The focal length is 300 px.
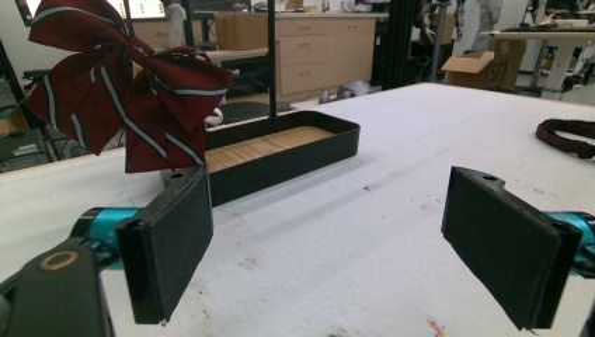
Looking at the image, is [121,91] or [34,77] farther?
[34,77]

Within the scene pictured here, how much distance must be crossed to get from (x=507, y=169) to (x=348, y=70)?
3249mm

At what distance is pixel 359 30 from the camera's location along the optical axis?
325.4 cm

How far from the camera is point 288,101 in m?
2.958

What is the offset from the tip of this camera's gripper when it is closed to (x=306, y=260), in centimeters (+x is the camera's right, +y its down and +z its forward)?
(-0.4, 5.2, 7.7)

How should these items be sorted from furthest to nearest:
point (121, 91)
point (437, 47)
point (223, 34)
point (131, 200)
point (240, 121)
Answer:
1. point (437, 47)
2. point (223, 34)
3. point (240, 121)
4. point (131, 200)
5. point (121, 91)

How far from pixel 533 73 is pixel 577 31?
2096 millimetres

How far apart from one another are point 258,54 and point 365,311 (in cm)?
160.2

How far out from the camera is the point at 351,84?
2691 mm

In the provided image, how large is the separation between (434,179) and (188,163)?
0.717 feet

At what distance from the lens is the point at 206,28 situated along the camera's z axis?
1.845 m

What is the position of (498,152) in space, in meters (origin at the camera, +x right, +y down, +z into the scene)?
(0.228, -0.017, 0.339)

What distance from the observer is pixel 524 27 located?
181.0 centimetres

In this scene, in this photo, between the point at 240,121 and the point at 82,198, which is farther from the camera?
the point at 240,121

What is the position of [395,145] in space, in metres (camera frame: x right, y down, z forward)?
(0.118, -0.026, 0.362)

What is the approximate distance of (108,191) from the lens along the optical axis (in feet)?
0.911

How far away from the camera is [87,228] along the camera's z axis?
0.069m

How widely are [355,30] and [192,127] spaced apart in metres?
3.379

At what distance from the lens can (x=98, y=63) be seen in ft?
0.716

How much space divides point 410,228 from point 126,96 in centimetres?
23.2

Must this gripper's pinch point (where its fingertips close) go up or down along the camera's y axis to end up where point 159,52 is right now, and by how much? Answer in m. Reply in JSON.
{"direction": "up", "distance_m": 0.090}

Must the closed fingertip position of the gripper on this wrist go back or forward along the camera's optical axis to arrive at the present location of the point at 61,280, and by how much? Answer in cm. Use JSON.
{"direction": "back", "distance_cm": 6.3}

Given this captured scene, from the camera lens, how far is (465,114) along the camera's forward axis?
0.475 metres

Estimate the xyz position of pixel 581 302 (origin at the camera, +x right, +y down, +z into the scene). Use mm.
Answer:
(149, 71, 158)

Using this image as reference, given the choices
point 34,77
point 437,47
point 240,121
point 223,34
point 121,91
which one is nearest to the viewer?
point 121,91

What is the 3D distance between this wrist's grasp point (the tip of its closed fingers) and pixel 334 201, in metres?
0.143

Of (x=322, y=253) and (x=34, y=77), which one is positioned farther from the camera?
(x=34, y=77)
